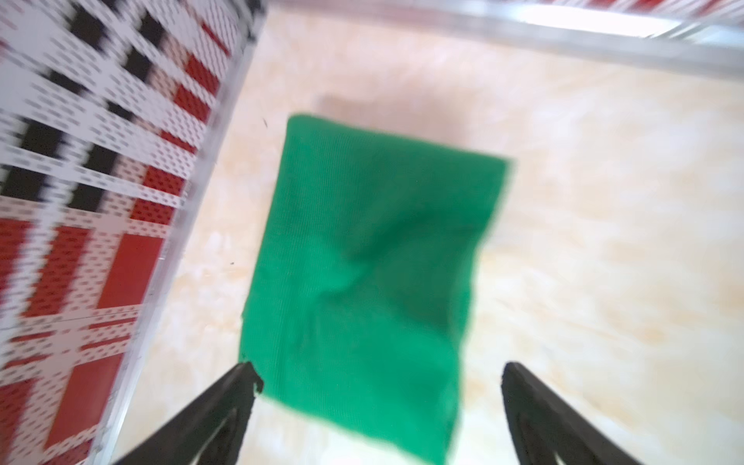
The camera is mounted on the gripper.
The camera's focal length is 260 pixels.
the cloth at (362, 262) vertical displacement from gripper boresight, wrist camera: Up by 0.5 cm
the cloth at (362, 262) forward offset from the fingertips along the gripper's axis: 6.6 cm
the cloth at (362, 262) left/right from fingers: Left by 0.6 cm
